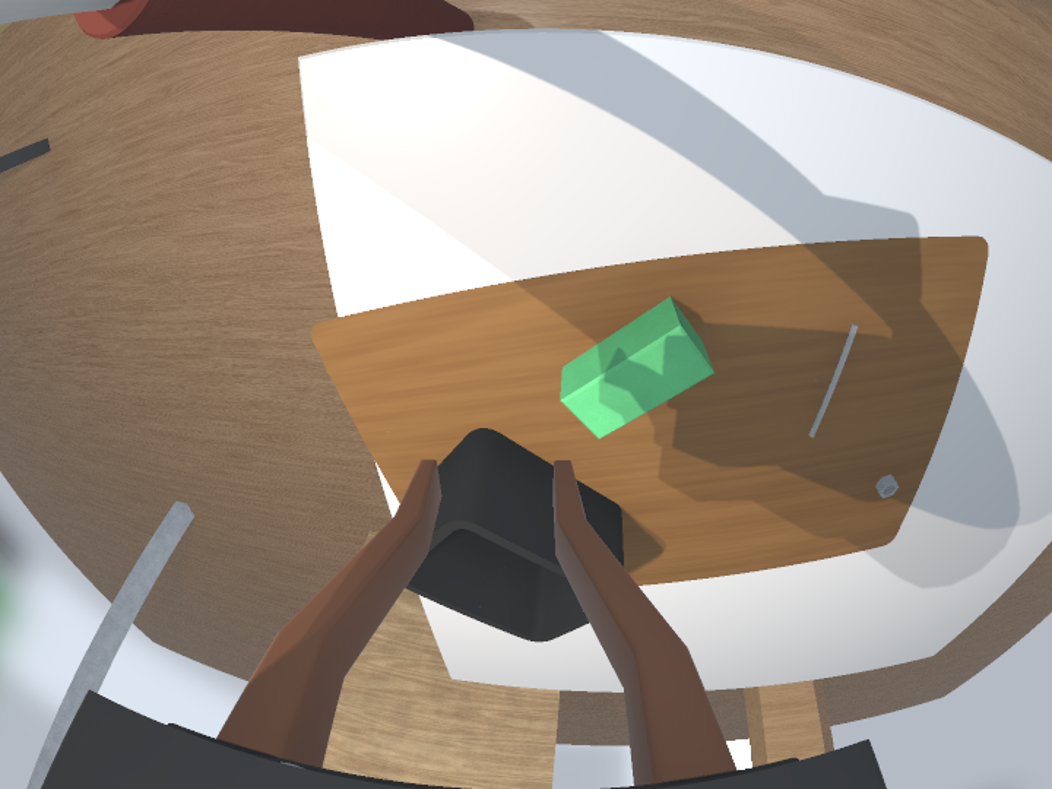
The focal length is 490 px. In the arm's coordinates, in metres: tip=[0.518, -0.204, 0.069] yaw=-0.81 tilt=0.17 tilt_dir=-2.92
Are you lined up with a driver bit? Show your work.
Driver bit: pixel (835, 379)
Spot straight below the gripper: (538, 269)
Offset right in the image ~ 0.179 m
Offset up in the image ~ -0.053 m
Image right, in the arm's axes = (cos(yaw), sin(yaw)) = (cos(-0.81), sin(-0.81)) = (0.689, -0.724)
Image up, in the arm's axes = (-sin(yaw), cos(yaw)) = (0.724, 0.689)
Move = offset right * image right + offset up * image up = 0.179 * (0.689, -0.724) + (-0.053) * (0.724, 0.689) = (0.085, -0.166) m
Target = tip + move = (0.518, -0.204) + (0.085, -0.166) = (0.603, -0.370) m
Length of the move = sqrt(0.085**2 + (-0.166)**2) = 0.186 m
Lined up (within 0.02 m)? 0.186 >= 0.02, so no
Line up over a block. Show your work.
Block: pixel (634, 370)
Spot straight below the gripper: (538, 269)
Offset right in the image ~ 0.049 m
Offset up in the image ~ -0.036 m
Image right, in the arm's axes = (cos(yaw), sin(yaw)) = (cos(-0.81), sin(-0.81)) = (0.689, -0.724)
Image up, in the arm's axes = (-sin(yaw), cos(yaw)) = (0.724, 0.689)
Move = offset right * image right + offset up * image up = 0.049 * (0.689, -0.724) + (-0.036) * (0.724, 0.689) = (0.008, -0.060) m
Target = tip + move = (0.518, -0.204) + (0.008, -0.060) = (0.526, -0.264) m
Length of the move = sqrt(0.008**2 + (-0.060)**2) = 0.061 m
Already lined up (within 0.02 m)? 0.061 >= 0.02, so no
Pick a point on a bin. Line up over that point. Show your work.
Bin: pixel (519, 520)
Spot straight below the gripper: (538, 269)
Offset right in the image ~ -0.006 m
Offset up in the image ~ -0.123 m
Image right, in the arm's axes = (cos(yaw), sin(yaw)) = (cos(-0.81), sin(-0.81)) = (0.689, -0.724)
Image up, in the arm's axes = (-sin(yaw), cos(yaw)) = (0.724, 0.689)
Move = offset right * image right + offset up * image up = -0.006 * (0.689, -0.724) + (-0.123) * (0.724, 0.689) = (-0.093, -0.080) m
Target = tip + move = (0.518, -0.204) + (-0.093, -0.080) = (0.425, -0.284) m
Length of the move = sqrt((-0.093)**2 + (-0.080)**2) = 0.123 m
Already lined up (within 0.02 m)? 0.123 >= 0.02, so no
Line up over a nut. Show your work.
Nut: pixel (887, 485)
Spot straight below the gripper: (538, 269)
Offset right in the image ~ 0.265 m
Offset up in the image ~ -0.141 m
Image right, in the arm's axes = (cos(yaw), sin(yaw)) = (cos(-0.81), sin(-0.81)) = (0.689, -0.724)
Image up, in the arm's axes = (-sin(yaw), cos(yaw)) = (0.724, 0.689)
Move = offset right * image right + offset up * image up = 0.265 * (0.689, -0.724) + (-0.141) * (0.724, 0.689) = (0.081, -0.289) m
Target = tip + move = (0.518, -0.204) + (0.081, -0.289) = (0.599, -0.493) m
Length of the move = sqrt(0.081**2 + (-0.289)**2) = 0.300 m
Already lined up (within 0.02 m)? 0.300 >= 0.02, so no
